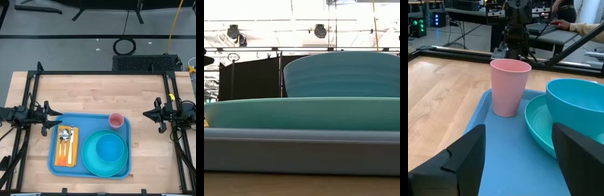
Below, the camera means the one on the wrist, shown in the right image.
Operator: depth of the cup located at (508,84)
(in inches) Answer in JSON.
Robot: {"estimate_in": 15.0}
